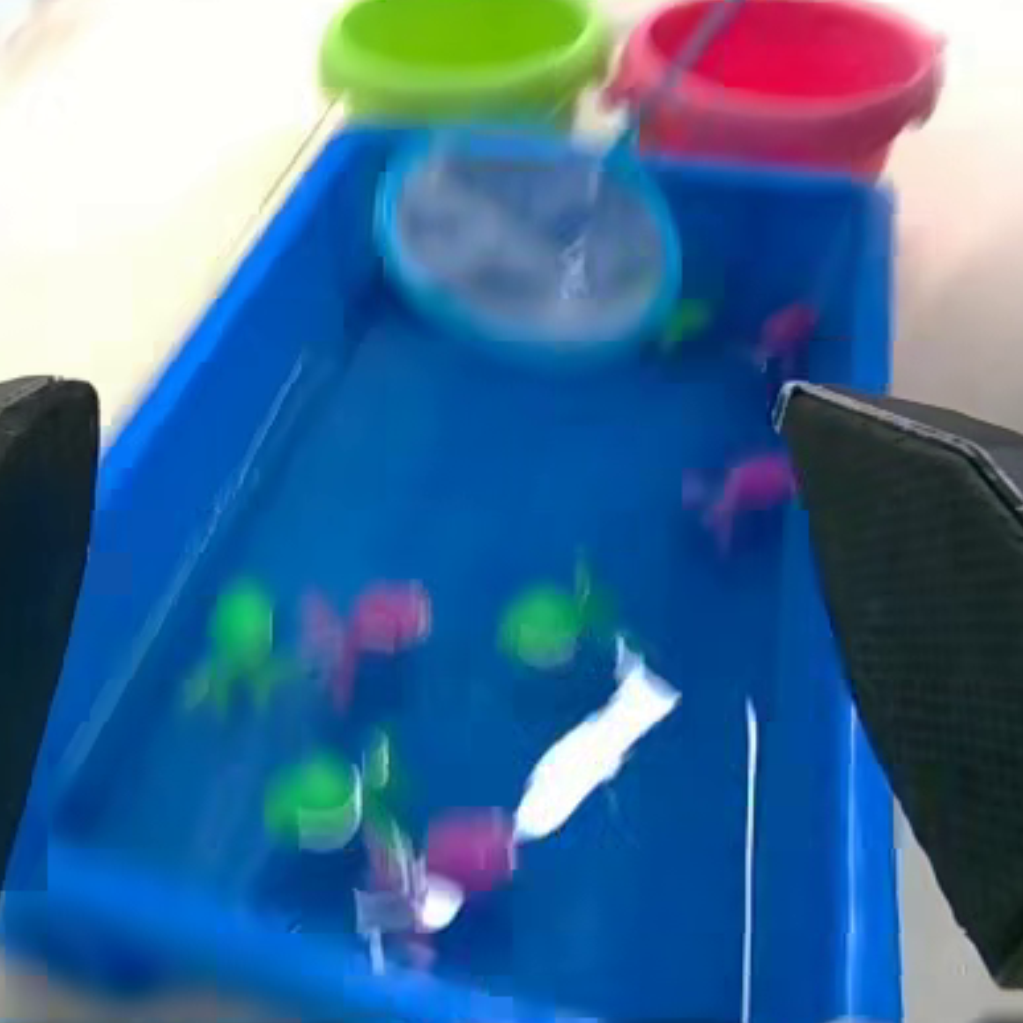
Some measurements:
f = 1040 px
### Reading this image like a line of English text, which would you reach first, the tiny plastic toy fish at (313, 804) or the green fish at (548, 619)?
the tiny plastic toy fish

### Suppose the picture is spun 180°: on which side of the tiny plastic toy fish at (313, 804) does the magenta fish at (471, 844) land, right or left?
left

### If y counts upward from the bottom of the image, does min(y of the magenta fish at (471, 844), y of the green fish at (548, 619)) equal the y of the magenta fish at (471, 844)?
yes

